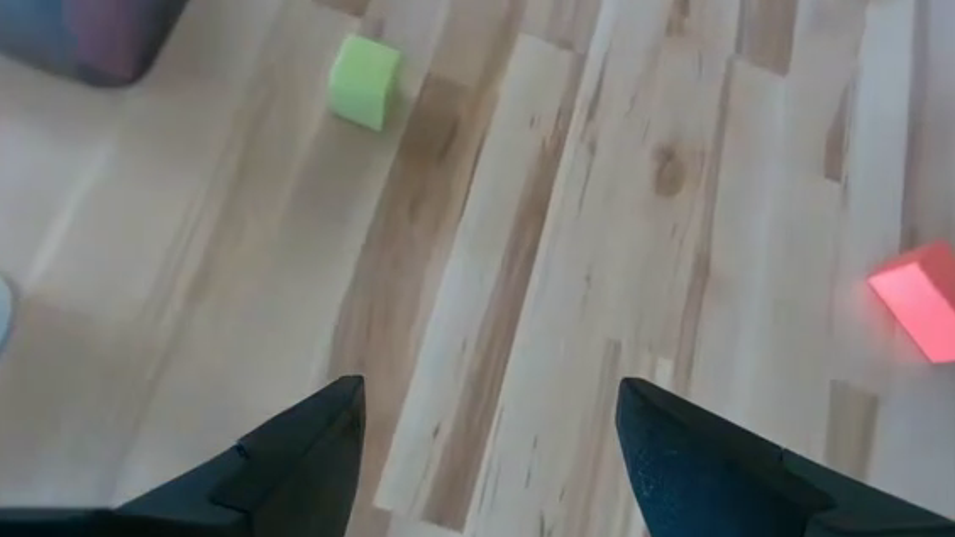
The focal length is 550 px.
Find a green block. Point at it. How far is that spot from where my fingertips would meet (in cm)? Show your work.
Where the fingertips would meet: pixel (502, 405), depth ≈ 11.0 cm
Green block: pixel (369, 61), depth ≈ 27.0 cm
Forward = object depth - fingertip depth = 27.0 - 11.0 = 16.0 cm
Right of the fingertips ≈ -5.0 cm
Down from the fingertips ≈ -14.2 cm
Total distance = √(forward² + right² + down²) = √(16.0² + (-5.0)² + (-14.2)²) = 22.0 cm
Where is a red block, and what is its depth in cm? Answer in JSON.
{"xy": [927, 287], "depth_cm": 29.6}
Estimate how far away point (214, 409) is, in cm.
24.7
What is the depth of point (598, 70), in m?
0.327
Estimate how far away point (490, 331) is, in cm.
27.7
